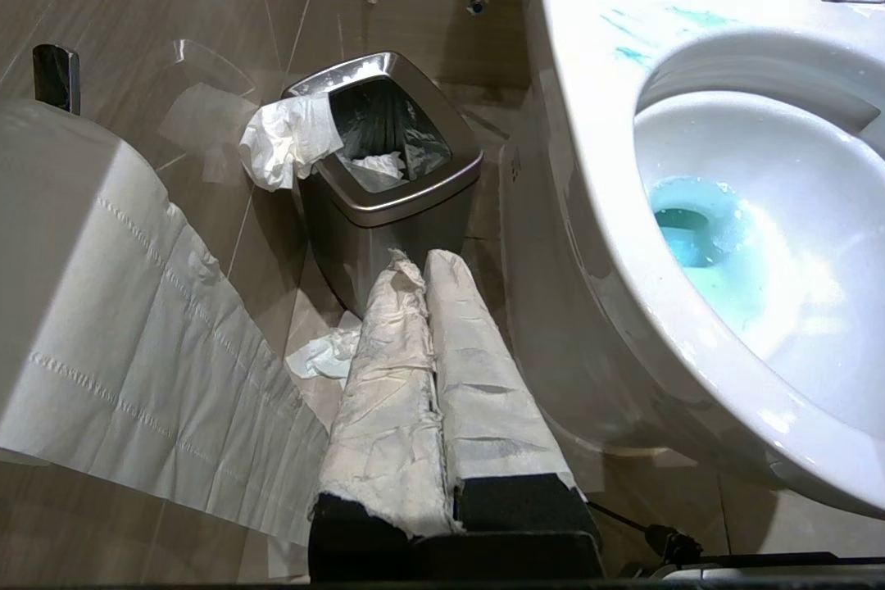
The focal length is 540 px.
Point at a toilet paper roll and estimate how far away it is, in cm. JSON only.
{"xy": [9, 271], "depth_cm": 15.5}
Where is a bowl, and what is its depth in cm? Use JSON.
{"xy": [583, 164], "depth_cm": 42.1}
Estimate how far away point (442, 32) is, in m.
1.024
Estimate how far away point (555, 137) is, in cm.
46.4
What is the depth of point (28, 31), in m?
0.254
